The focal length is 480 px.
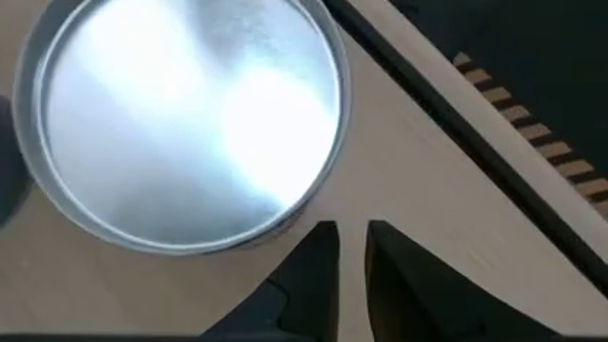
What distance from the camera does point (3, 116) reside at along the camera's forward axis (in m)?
0.176

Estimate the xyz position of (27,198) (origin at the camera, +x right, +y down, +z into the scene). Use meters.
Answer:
(-0.109, 0.011, 0.185)

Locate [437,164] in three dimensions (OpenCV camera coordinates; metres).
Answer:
(0.057, -0.003, 0.196)

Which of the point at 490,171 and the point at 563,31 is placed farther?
the point at 563,31

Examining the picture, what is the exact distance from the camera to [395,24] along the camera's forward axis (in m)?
0.236

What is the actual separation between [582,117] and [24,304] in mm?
1104

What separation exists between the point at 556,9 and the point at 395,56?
3.301ft

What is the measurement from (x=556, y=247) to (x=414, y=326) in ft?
0.494

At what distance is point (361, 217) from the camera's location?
0.191 metres

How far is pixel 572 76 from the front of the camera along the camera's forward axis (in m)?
1.015

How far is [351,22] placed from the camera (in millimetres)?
227

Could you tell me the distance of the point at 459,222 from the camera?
0.632 ft

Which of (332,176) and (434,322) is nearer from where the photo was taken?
(434,322)

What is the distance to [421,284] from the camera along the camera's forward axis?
0.072 metres

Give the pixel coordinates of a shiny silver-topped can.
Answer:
(187, 116)

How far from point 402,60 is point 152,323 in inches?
6.40

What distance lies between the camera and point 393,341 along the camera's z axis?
8.3 centimetres

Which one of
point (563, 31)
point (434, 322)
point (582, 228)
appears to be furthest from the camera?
point (563, 31)
